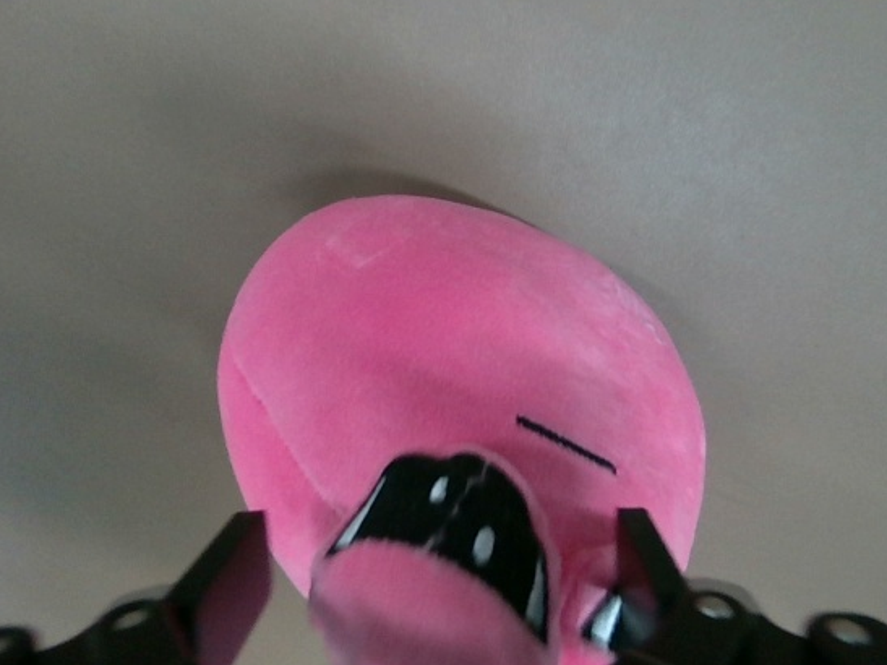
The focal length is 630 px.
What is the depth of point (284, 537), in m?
0.205
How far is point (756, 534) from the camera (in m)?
0.309
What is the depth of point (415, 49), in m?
0.249
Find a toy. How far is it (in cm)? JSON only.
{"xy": [453, 394], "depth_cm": 19.7}
